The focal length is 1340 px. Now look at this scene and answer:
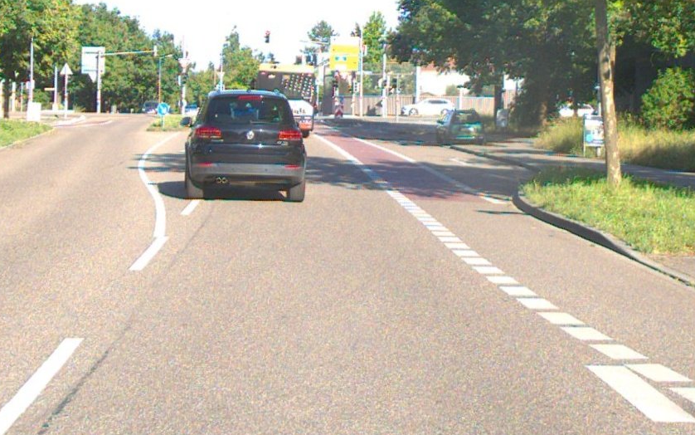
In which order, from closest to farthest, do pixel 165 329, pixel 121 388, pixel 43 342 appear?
pixel 121 388 < pixel 43 342 < pixel 165 329

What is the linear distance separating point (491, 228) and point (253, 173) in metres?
4.07

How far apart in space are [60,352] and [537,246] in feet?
25.9

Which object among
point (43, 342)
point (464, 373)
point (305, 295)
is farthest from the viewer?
point (305, 295)

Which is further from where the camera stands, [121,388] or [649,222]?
[649,222]

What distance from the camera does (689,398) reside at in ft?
24.3

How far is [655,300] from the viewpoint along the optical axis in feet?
37.0

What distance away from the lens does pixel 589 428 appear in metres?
6.72

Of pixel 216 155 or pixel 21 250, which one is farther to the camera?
pixel 216 155

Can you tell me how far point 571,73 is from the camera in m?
59.1

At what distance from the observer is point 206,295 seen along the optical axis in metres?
10.9

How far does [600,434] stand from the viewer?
21.6 feet

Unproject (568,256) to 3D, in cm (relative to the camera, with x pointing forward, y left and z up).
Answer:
(1435, -236, -39)

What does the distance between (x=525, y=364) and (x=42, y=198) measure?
13.8 m

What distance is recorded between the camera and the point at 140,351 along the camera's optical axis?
8460 mm

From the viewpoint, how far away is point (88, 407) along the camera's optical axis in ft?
22.5

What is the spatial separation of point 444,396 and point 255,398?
1.03m

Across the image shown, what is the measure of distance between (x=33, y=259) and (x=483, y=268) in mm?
4383

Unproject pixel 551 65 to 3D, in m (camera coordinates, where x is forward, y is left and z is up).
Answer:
(68.05, -10.45, 7.38)

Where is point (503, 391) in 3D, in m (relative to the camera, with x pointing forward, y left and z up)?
(7.61, -0.88, -0.92)

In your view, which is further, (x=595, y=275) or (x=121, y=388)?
(x=595, y=275)

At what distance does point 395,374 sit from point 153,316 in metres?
2.45

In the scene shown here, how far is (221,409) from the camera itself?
7.04m
